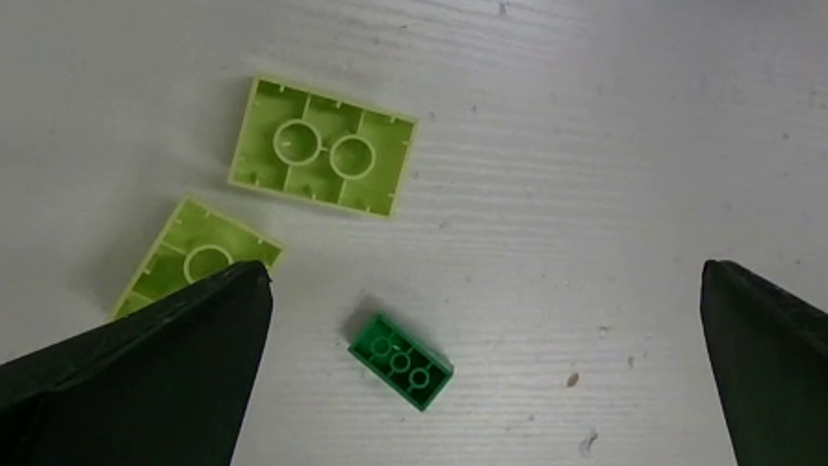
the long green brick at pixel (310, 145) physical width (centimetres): 3.0
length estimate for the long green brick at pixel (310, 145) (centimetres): 4.6
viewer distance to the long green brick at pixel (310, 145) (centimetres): 21.0
